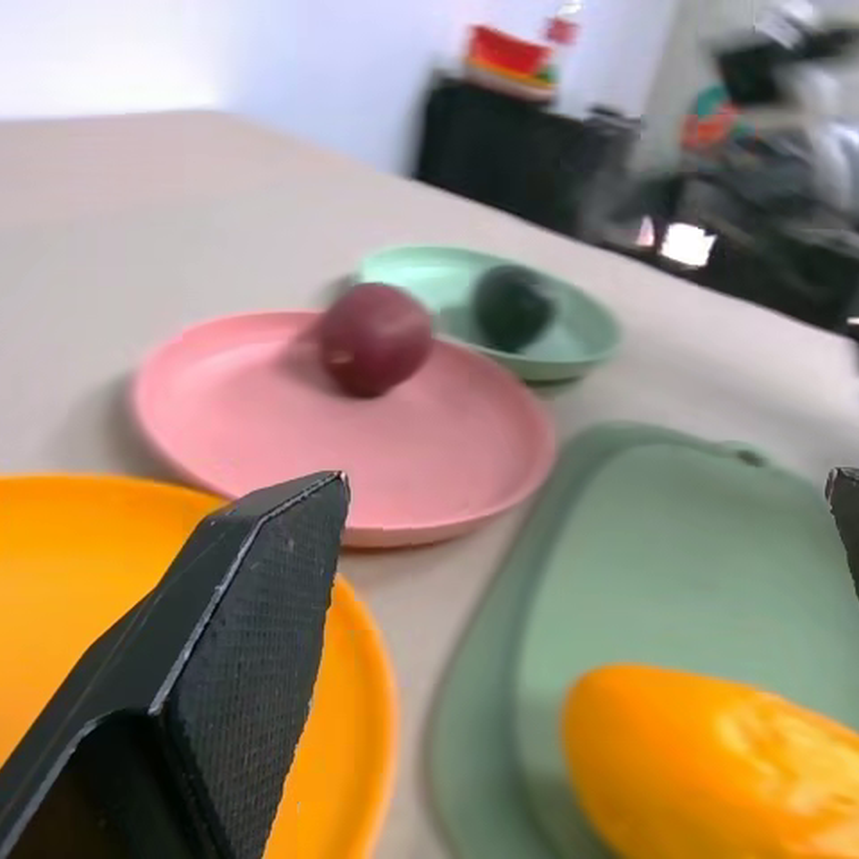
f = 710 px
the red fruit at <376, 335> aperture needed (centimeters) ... 6
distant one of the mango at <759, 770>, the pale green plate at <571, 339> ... pale green plate
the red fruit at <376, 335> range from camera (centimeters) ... 37
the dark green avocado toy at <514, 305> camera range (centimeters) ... 46
